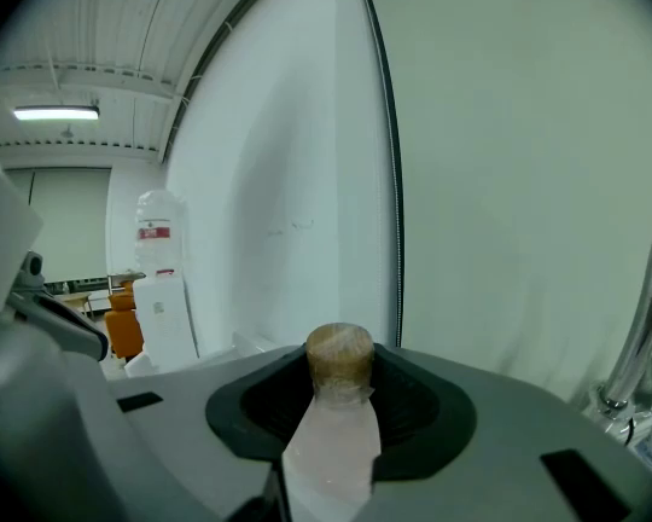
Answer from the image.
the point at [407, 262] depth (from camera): 30.0 cm
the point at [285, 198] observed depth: 26.1 cm
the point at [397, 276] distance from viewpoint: 31.8 cm
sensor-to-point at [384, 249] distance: 28.7 cm
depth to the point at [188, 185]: 78.1 cm
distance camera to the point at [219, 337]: 56.4 cm
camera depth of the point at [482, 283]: 22.5 cm
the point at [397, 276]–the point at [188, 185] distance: 104.2 cm
